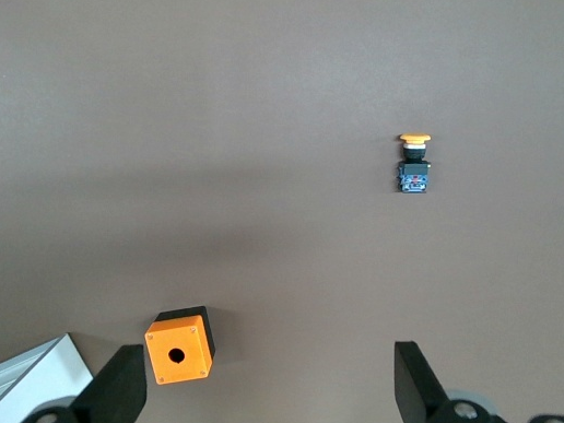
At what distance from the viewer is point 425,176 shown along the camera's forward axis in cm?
55.0

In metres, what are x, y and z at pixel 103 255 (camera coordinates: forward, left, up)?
(0.620, 0.257, -0.063)

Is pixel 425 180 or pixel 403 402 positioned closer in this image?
pixel 403 402

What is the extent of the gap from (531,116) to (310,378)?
49.5 cm

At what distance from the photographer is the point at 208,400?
26.21 inches

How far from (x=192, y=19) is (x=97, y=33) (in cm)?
12.7

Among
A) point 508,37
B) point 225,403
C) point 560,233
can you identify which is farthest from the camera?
point 225,403

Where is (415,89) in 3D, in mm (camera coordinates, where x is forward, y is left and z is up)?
(554, -180, 164)

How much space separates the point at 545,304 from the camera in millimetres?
613

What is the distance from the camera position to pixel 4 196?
0.606 metres

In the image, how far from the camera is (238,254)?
613mm

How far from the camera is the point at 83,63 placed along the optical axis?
0.563 m

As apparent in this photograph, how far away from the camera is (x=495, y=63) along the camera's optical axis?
54.2cm

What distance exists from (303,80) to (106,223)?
0.341 meters

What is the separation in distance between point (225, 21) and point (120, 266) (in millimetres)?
372

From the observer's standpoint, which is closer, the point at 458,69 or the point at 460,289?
the point at 458,69

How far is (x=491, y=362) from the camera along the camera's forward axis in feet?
2.087

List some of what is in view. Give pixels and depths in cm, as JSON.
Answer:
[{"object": "button", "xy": [415, 162], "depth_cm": 56.0}]
